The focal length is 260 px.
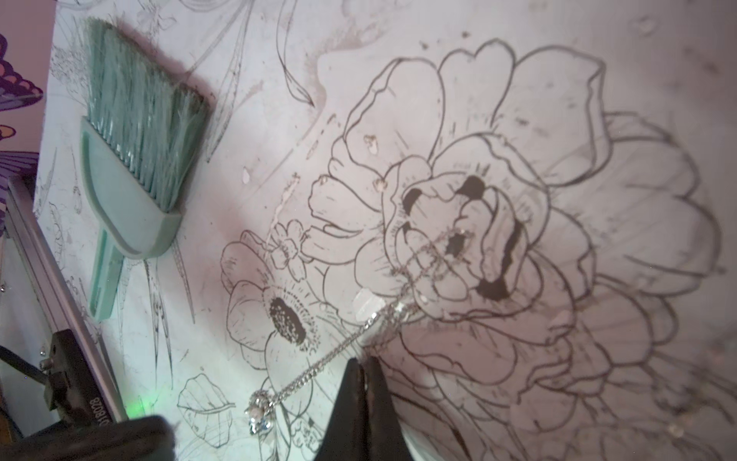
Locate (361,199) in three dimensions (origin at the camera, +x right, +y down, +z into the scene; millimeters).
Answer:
(0, -9, 96)

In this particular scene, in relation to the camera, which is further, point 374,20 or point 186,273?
point 186,273

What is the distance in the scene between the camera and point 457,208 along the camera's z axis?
0.264 feet

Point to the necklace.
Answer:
[330, 354]

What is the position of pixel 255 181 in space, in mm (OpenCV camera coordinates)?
(-49, -19, 121)

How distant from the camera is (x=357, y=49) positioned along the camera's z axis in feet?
0.305

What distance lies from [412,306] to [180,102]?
139 mm

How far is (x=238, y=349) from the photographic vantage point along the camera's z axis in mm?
134

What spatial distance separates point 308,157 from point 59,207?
299 mm

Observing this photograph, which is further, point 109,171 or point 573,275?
point 109,171

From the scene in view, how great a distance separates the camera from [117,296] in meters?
0.199

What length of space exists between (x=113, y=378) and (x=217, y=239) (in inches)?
7.26

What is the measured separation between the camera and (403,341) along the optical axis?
9.2cm

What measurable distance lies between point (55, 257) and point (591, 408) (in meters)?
0.414

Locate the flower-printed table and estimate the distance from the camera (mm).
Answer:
(558, 120), 68 mm

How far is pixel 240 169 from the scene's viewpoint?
0.125 meters

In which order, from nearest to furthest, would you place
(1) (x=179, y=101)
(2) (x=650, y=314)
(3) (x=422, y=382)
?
(2) (x=650, y=314), (3) (x=422, y=382), (1) (x=179, y=101)

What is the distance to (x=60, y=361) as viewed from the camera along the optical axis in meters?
0.232

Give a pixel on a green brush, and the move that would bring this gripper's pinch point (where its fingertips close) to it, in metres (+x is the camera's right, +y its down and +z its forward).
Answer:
[131,159], offset (-0.138, -0.088, 0.060)

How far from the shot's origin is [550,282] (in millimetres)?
71
